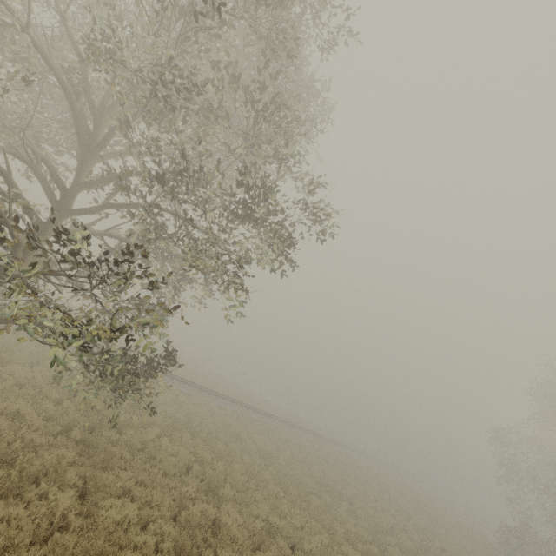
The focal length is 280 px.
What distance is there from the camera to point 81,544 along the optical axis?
18.3 ft

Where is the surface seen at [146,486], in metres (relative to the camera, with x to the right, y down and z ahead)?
(-4.18, 6.64, 8.84)

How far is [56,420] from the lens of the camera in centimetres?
924

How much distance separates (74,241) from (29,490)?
6.33 m

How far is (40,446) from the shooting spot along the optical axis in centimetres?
837

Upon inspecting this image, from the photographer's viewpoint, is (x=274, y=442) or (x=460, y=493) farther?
(x=460, y=493)

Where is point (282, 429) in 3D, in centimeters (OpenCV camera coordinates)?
(52, 1664, 3052)

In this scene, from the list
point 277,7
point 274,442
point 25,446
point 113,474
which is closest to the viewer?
point 277,7

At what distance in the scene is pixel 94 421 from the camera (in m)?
10.7

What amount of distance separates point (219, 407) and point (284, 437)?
792cm

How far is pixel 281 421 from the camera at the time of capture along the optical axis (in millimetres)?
33344

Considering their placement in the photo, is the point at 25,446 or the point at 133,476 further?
the point at 133,476

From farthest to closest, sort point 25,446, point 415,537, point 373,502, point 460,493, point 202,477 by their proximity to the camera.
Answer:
point 460,493, point 373,502, point 415,537, point 202,477, point 25,446

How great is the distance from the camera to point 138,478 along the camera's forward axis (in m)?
9.05

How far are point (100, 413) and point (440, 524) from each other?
29.3 m

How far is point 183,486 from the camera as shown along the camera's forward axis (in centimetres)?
998

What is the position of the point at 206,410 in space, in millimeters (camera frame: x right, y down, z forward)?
(-5720, 10574, 22188)

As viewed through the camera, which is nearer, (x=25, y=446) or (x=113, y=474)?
(x=25, y=446)

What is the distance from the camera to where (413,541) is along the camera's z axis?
52.0ft
